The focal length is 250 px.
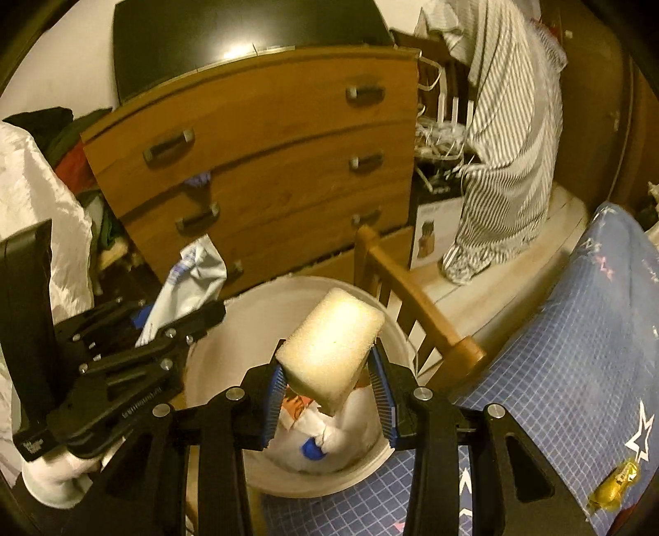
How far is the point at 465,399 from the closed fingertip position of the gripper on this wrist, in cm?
24.2

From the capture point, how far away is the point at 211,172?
0.488 metres

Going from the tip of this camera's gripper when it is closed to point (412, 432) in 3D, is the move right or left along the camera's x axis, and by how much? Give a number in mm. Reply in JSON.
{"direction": "right", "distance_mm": 25}

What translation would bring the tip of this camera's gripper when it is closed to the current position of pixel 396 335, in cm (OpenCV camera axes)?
(8.0, 2.7, 16.2)

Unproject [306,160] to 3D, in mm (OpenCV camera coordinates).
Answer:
(-54, -295, 571)

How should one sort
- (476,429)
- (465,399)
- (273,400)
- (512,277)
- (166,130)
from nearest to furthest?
(476,429) < (273,400) < (465,399) < (166,130) < (512,277)

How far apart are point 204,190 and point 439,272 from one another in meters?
0.996

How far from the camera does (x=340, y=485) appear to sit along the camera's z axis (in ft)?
0.609

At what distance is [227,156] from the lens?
0.478 m

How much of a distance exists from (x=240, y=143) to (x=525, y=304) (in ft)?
4.134

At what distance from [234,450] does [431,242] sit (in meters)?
1.069

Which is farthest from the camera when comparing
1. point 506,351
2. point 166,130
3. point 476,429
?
point 166,130

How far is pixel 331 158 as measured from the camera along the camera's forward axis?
595mm

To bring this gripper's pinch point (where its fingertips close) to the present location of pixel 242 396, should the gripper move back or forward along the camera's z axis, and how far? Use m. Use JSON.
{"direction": "back", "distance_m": 0.053}

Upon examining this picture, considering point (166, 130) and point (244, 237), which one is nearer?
point (166, 130)

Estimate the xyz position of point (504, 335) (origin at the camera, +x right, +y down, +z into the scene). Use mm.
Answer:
(735, 223, 855)

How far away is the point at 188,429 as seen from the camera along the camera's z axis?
6.3 cm

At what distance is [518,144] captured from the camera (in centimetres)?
71.6

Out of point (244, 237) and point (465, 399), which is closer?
point (465, 399)

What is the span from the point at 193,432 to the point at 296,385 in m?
0.051

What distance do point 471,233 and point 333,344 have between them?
3.719ft

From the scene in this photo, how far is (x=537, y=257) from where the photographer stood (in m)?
1.056

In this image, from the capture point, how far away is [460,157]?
0.806 meters

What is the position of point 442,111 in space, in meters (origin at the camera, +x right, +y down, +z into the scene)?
(0.533, -0.787, 0.898)

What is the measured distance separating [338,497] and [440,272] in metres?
1.056

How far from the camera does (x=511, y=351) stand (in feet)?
0.955
